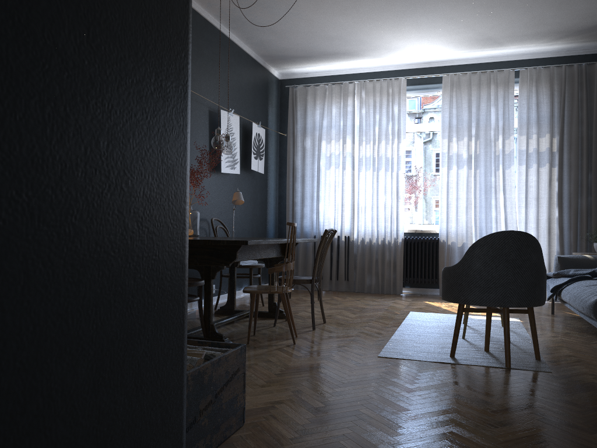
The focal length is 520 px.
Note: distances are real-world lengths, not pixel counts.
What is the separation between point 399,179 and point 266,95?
2090 mm

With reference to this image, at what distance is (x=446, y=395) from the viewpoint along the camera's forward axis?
2.50 m

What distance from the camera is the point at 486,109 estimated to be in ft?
20.7

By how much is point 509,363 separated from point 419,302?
9.43 ft

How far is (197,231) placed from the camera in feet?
14.8

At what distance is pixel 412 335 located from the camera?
3974 mm

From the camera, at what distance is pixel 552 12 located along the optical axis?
5.13 m

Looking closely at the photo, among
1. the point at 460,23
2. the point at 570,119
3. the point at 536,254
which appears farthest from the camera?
the point at 570,119

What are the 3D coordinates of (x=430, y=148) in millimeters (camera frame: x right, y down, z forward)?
(1763, -1118, 6902)

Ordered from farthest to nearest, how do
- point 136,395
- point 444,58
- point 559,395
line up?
point 444,58
point 559,395
point 136,395

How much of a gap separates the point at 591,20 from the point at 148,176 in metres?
5.63

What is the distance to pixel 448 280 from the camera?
3.27m

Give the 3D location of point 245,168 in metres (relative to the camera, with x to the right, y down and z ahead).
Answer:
(-0.64, -0.77, 6.28)

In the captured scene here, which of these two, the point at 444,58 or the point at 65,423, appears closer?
the point at 65,423

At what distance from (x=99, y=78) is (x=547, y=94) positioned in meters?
6.16

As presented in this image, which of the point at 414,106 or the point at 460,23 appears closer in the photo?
the point at 460,23

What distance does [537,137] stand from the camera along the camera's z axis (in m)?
6.12

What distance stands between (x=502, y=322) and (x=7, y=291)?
13.8 ft

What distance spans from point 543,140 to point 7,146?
6.26 m

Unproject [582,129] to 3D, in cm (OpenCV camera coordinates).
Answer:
(329, -119, 598)

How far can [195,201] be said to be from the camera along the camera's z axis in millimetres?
5132

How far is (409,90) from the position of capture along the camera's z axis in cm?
697
